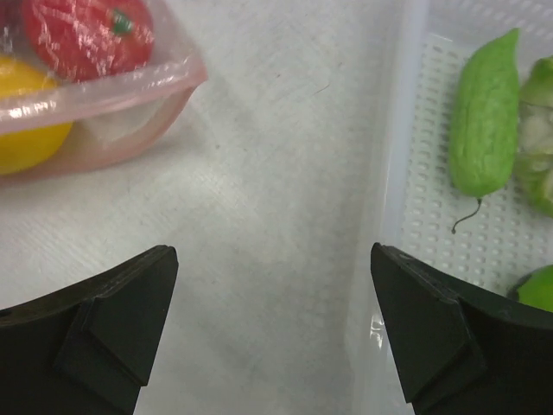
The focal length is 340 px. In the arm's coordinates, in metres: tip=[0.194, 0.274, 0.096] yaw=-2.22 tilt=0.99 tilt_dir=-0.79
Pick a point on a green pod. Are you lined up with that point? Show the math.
Green pod: pixel (482, 136)
Spot straight below the gripper: (240, 246)
Offset right in the picture ≈ 0.168 m
Offset up in the picture ≈ 0.080 m
Picture right, in the arm's axes = (cos(yaw), sin(yaw)) = (cos(-2.22), sin(-2.22)) = (-0.605, -0.797)
Picture up, in the arm's axes = (-sin(yaw), cos(yaw)) = (0.797, -0.605)
Move = offset right * picture right + offset up * picture up = 0.168 * (-0.605, -0.797) + 0.080 * (0.797, -0.605) = (-0.038, -0.182) m
New position = tip + move = (0.194, 0.274) + (-0.038, -0.182) = (0.156, 0.092) m
Length of the move = sqrt((-0.038)^2 + (-0.182)^2) = 0.186 m
Lined up (within 0.02 m)? 0.186 >= 0.02, so no
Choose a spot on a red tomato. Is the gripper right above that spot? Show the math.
Red tomato: pixel (87, 39)
Spot straight below the gripper: (240, 246)
Offset right in the picture ≈ -0.094 m
Offset up in the picture ≈ 0.114 m
Picture right, in the arm's axes = (cos(yaw), sin(yaw)) = (cos(-2.22), sin(-2.22)) = (-0.605, -0.797)
Picture up, in the arm's axes = (-sin(yaw), cos(yaw)) = (0.797, -0.605)
Move = offset right * picture right + offset up * picture up = -0.094 * (-0.605, -0.797) + 0.114 * (0.797, -0.605) = (0.148, 0.006) m
New position = tip + move = (0.194, 0.274) + (0.148, 0.006) = (0.342, 0.280) m
Length of the move = sqrt(0.148^2 + 0.006^2) = 0.148 m
Lined up (within 0.02 m)? 0.148 >= 0.02, so no
